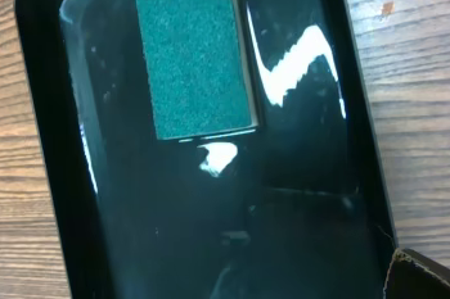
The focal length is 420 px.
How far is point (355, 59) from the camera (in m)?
0.204
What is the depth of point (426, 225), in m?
0.233
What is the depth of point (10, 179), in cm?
31.3
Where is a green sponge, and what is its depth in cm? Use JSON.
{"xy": [187, 17], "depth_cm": 23.4}
